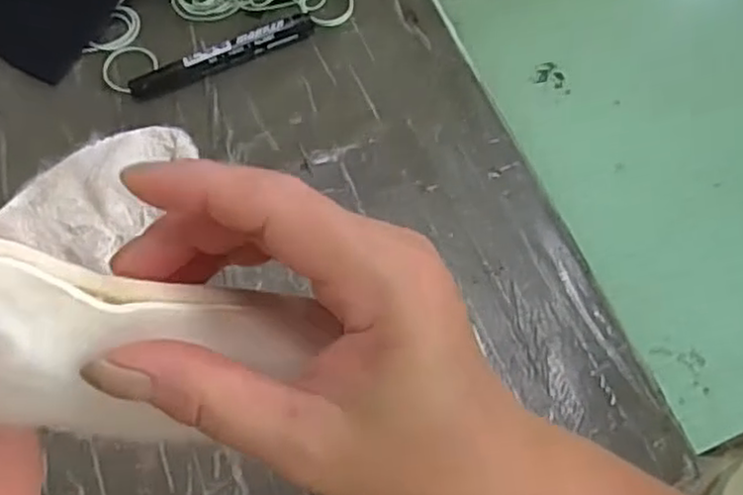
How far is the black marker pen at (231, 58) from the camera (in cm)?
53.8
